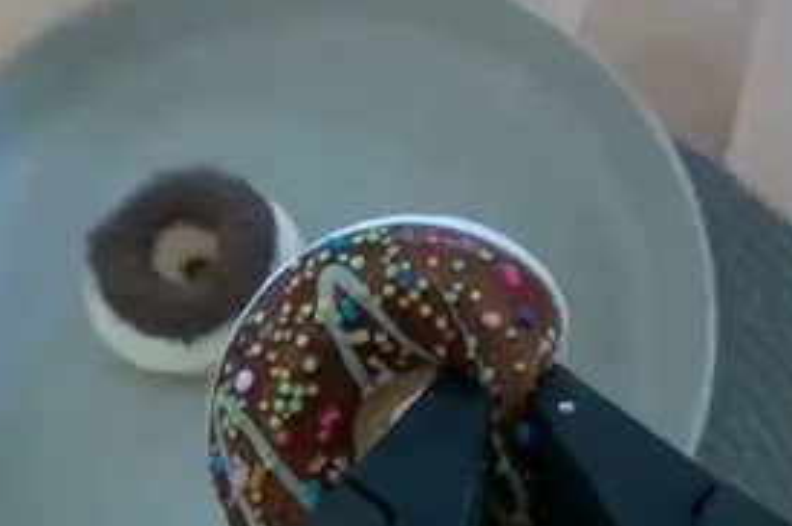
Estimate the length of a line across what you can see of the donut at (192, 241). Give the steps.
Physical size ≈ 4.8 cm
Opposite edges: (114, 351), (237, 180)
Size in the image = sqrt((237 - 114)^2 + (351 - 180)^2) = 211 px
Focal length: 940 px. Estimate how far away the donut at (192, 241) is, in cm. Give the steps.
Depth = focal length * physical size / size in the image = 940 * 4.8 / 211 = 21.4 cm
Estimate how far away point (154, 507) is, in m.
0.206
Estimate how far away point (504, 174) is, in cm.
24.1
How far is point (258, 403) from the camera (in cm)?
10.5
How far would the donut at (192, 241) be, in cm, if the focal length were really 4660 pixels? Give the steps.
Depth = focal length * physical size / size in the image = 4660 * 4.8 / 211 = 106.0 cm
